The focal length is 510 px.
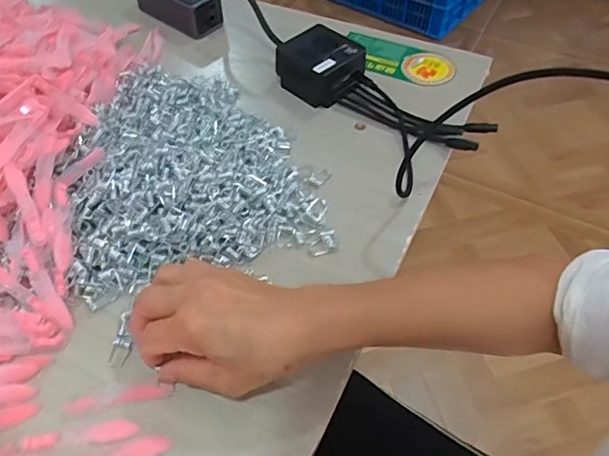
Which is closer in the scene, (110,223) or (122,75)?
(110,223)

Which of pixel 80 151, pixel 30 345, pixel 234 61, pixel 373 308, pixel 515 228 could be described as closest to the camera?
pixel 373 308

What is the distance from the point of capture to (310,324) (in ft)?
1.080

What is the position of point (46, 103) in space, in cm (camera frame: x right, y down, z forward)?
(-23.5, -11.4, 44.7)

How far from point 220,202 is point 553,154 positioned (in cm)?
137.2

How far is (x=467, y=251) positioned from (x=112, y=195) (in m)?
1.085

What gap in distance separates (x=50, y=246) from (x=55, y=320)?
62 millimetres

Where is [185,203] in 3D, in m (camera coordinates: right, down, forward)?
(-0.104, -0.021, 0.438)

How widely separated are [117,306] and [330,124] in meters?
0.287

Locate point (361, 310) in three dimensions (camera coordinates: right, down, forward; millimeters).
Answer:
(37, 54, 342)

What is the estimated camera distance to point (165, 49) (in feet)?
2.021

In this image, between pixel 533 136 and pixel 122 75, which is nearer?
pixel 122 75

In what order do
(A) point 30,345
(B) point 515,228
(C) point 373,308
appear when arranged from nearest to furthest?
(C) point 373,308
(A) point 30,345
(B) point 515,228

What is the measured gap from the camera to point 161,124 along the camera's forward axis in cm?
50.7

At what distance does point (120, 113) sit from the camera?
517 millimetres

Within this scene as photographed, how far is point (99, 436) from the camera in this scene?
13.96 inches

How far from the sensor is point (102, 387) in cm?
37.7

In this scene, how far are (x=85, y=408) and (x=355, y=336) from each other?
0.658 ft

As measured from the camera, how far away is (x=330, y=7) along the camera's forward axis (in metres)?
2.070

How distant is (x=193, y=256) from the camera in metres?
0.430

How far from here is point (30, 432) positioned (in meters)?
0.353

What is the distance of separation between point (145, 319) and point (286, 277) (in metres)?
0.128

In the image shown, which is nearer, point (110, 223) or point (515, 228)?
point (110, 223)
